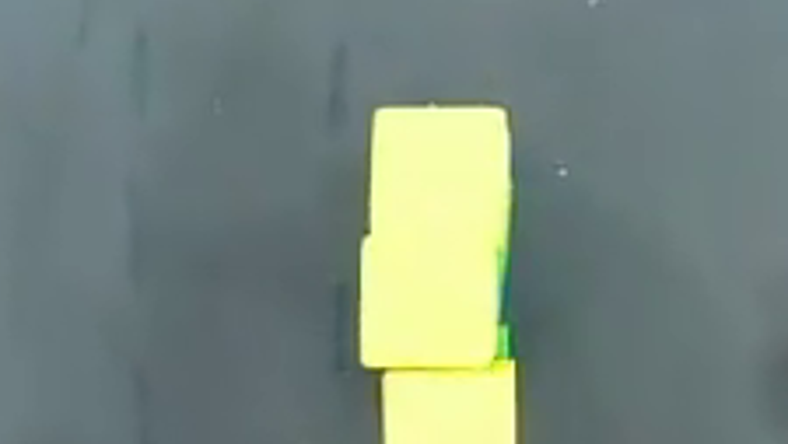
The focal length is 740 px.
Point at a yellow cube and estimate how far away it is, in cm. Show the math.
Pixel: (446, 421)
Edges: (382, 428), (512, 423)
Size in pixels = √((512 - 382)² + (428 - 423)²) = 130 px
Real size ≈ 3.0 cm
Distance from the camera = focal length · real size / size in pixels = 740 · 3.0 / 130 = 17.1 cm
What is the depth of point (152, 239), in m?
0.27
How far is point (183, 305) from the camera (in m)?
0.27
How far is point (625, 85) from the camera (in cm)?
24.9
